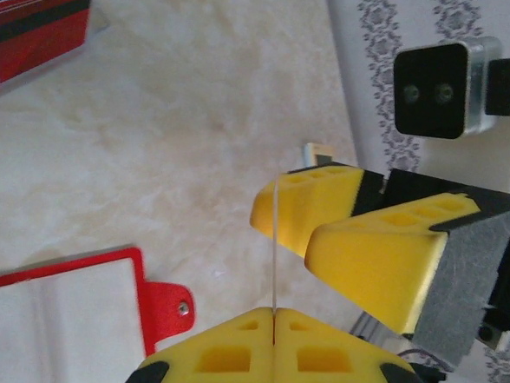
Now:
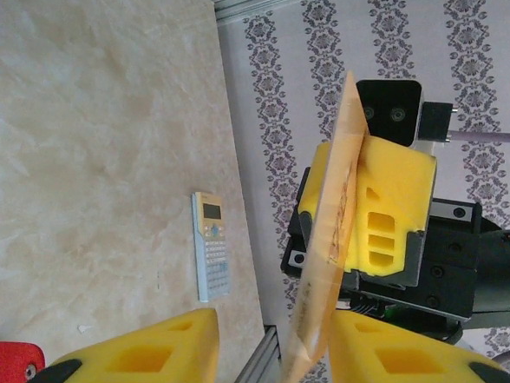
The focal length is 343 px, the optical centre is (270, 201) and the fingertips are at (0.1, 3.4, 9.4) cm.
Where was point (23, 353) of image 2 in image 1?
[176, 293]
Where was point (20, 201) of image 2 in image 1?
[158, 161]
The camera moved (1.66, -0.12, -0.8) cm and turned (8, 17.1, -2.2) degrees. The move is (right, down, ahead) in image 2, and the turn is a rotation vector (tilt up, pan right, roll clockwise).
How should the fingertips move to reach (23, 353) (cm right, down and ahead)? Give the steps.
Match in image 1: (176, 293)
Lens distortion: too large to triangulate
Estimated depth ≈ 23.3 cm
Right of the camera ≈ -17.1 cm
Down from the camera ≈ 10.5 cm
Offset = (right, down, depth) - fingertips = (-17.1, 10.5, 23.3) - (0.1, 3.4, 9.4) = (-17.2, 7.1, 13.9) cm
Between the fingers? no
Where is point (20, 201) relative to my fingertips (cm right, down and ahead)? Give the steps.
Match in image 1: (158, 161)
Lens distortion: small, but the point shifts too little to triangulate reliably
Estimated depth ≈ 26.5 cm
Right of the camera ≈ -19.7 cm
Down from the camera ≈ 0.0 cm
Offset = (right, down, depth) - fingertips = (-19.7, 0.0, 26.5) - (0.1, 3.4, 9.4) = (-19.8, -3.4, 17.1) cm
Between the fingers? no
